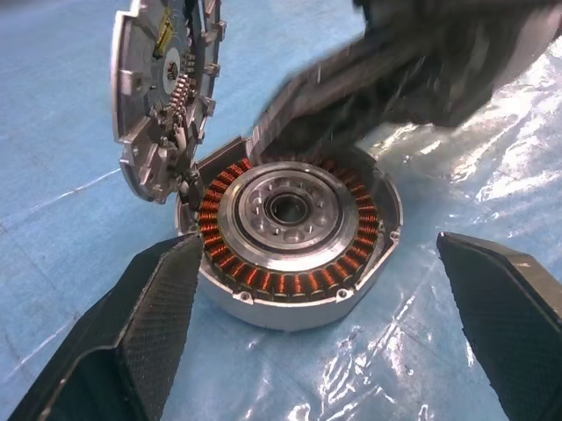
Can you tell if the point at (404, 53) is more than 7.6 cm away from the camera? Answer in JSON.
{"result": true}

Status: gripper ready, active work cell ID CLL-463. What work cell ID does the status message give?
The work cell ID is CLL-463.

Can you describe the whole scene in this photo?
A round metal motor part with a ring of copper-coloured windings sits on a shiny blue sheet. Another metal piece with gear-like parts is held up at the upper left, and a blurry dark shape reaches in from the upper right. Two dark gripper fingers show at the lower left and right edges.

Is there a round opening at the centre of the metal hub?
Yes, the hub has a round opening at its centre.

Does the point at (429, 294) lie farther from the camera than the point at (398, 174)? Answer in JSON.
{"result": false}

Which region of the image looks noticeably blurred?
The dark shape reaching in from the upper right is noticeably blurred.

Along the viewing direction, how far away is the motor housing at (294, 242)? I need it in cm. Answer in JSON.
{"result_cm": 13.7}

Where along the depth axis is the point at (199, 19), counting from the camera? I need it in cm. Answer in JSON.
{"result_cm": 13.0}

